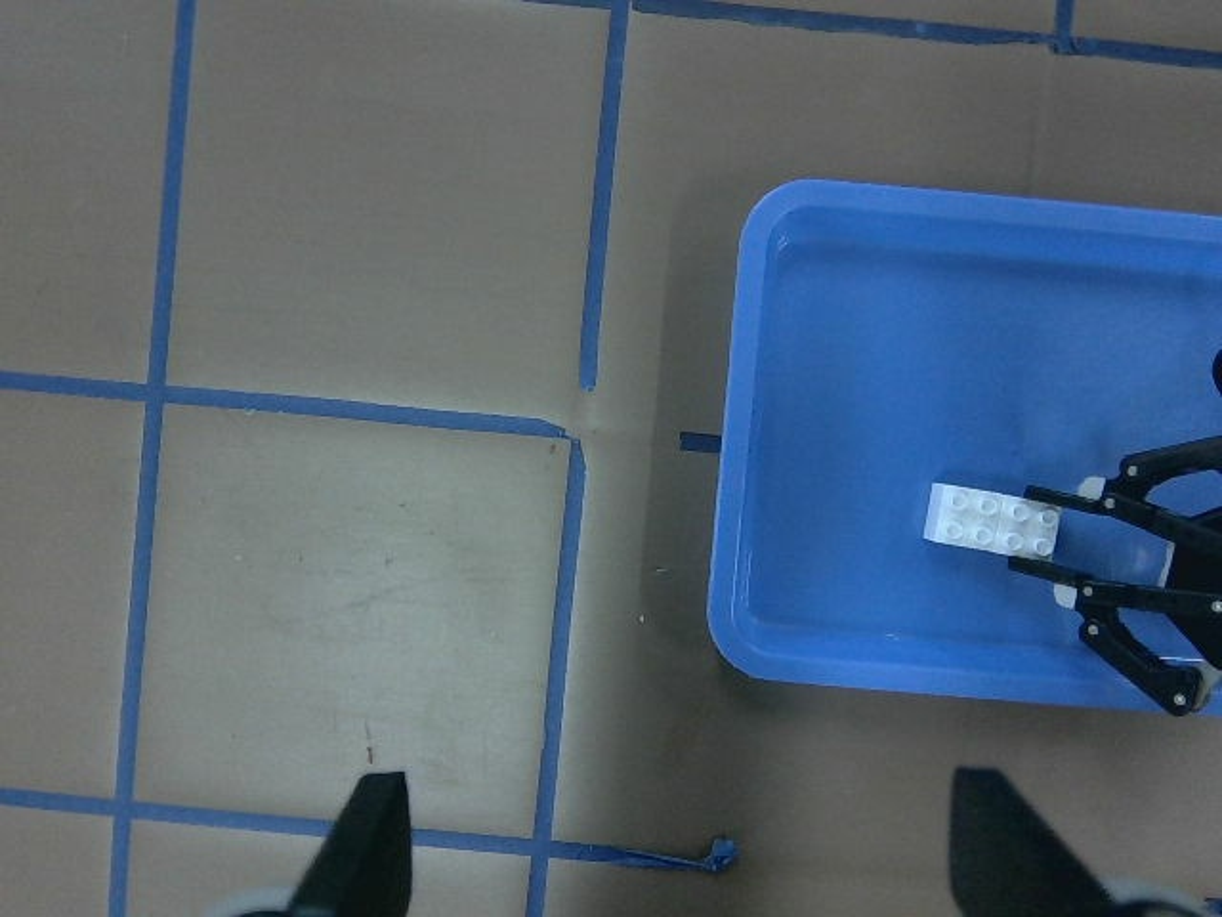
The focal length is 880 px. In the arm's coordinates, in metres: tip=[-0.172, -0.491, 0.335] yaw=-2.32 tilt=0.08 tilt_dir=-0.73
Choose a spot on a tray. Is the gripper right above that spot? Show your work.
Tray: pixel (982, 342)
Where the gripper would land: (639, 544)
Gap right in the picture ≈ 0.192 m
Gap up in the picture ≈ 0.112 m
Picture right, in the arm's axes = (cos(yaw), sin(yaw)) = (cos(-2.32), sin(-2.32)) = (-0.681, -0.732)
Picture up, in the arm's axes = (-sin(yaw), cos(yaw)) = (0.732, -0.681)
Move = gap right × picture right + gap up × picture up = 0.192 × (-0.681, -0.732) + 0.112 × (0.732, -0.681) = (-0.049, -0.217) m
New position = tip + move = (-0.172, -0.491) + (-0.049, -0.217) = (-0.221, -0.708) m
Distance to move = √((-0.049)² + (-0.217)²) = 0.222 m
Lined up (within 0.02 m)? 0.222 ≥ 0.02, so no
